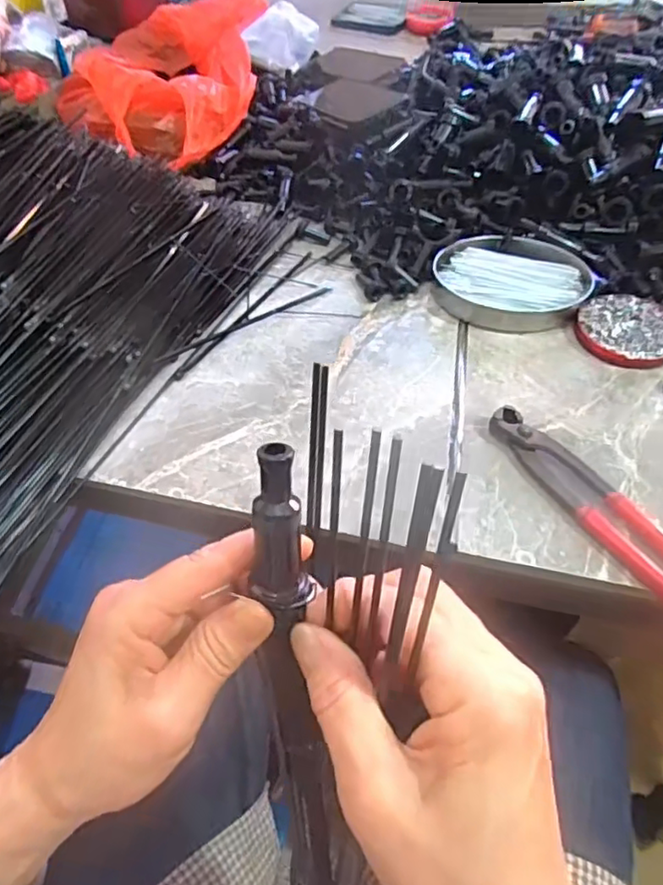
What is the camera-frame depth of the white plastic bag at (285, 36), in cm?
89.3
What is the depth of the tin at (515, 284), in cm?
55.3
